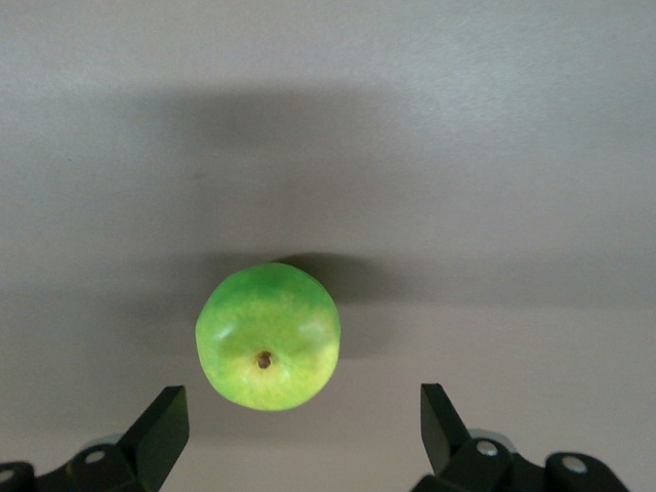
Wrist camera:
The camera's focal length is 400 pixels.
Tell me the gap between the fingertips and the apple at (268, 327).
The apple at (268, 327) is 4.6 centimetres away.
